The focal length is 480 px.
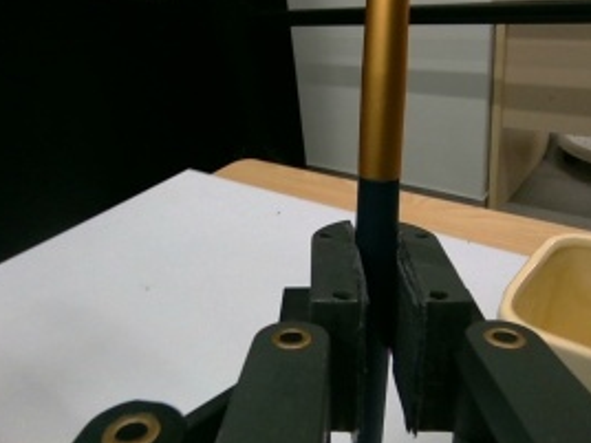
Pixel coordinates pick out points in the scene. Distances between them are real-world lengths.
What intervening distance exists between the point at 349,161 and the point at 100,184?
0.849m

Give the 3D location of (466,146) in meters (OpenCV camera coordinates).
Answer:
(0.538, -0.236, 1.476)

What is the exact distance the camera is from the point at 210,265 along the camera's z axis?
453mm

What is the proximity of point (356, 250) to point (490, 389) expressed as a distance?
40mm

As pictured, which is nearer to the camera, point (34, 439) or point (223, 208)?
point (34, 439)

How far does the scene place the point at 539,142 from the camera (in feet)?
5.726

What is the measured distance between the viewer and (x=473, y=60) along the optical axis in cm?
134.7

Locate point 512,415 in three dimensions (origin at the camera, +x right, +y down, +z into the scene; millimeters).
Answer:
(26, 23, 54)

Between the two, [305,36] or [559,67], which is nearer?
[559,67]

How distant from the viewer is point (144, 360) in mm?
354

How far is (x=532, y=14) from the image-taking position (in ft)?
3.047

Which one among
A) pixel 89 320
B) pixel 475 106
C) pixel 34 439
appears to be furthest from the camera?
pixel 475 106

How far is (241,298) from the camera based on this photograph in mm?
399

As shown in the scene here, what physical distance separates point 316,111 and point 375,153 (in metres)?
1.711

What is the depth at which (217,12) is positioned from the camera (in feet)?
4.720

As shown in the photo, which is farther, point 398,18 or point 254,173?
point 254,173

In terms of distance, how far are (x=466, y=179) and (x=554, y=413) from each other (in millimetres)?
1575

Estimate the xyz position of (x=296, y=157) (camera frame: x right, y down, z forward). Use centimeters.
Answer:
(0.8, -22.6, 171.0)

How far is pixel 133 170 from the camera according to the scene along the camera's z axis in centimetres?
144.8

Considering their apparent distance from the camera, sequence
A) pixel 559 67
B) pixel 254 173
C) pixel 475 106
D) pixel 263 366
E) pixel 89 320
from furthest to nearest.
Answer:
pixel 475 106
pixel 559 67
pixel 254 173
pixel 89 320
pixel 263 366

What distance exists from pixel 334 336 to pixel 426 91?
1.512 m

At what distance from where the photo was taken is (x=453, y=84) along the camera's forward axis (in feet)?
4.636

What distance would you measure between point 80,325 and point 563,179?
5.717 feet
